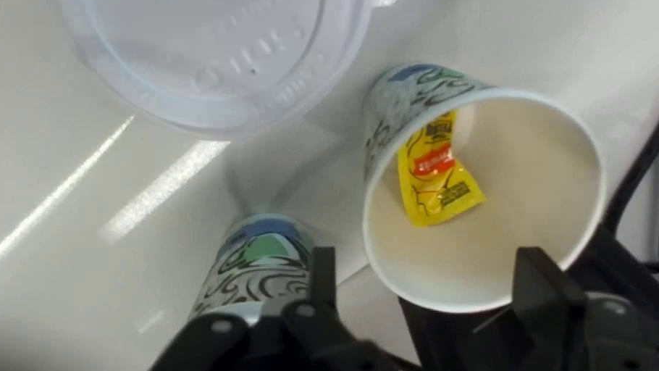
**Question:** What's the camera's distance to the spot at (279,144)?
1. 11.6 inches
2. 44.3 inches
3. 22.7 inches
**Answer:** 1

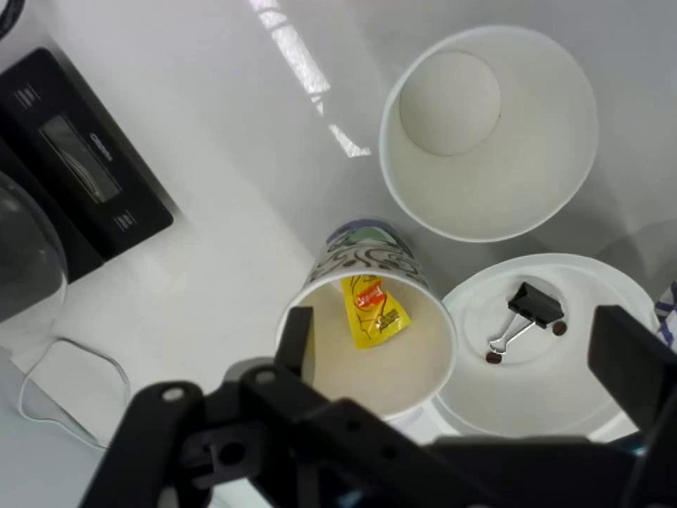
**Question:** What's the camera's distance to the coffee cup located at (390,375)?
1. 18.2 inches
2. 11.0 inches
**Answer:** 2

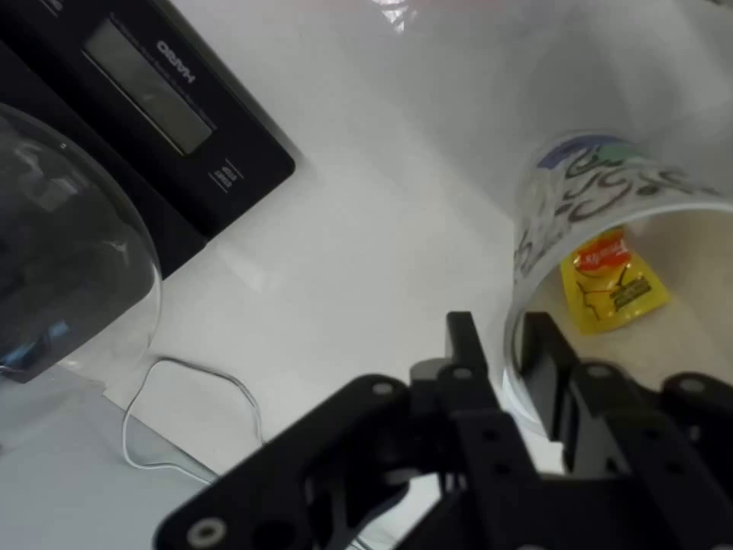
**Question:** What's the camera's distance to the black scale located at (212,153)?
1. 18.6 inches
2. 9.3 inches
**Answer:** 2

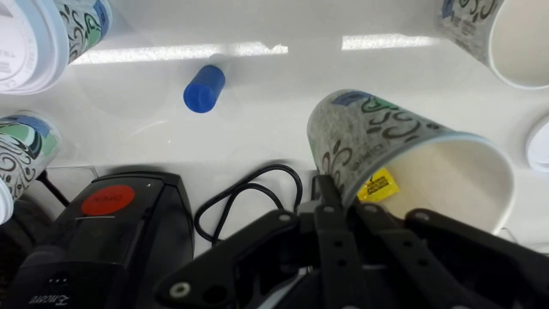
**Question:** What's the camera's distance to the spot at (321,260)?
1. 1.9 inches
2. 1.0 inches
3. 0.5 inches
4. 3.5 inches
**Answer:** 4

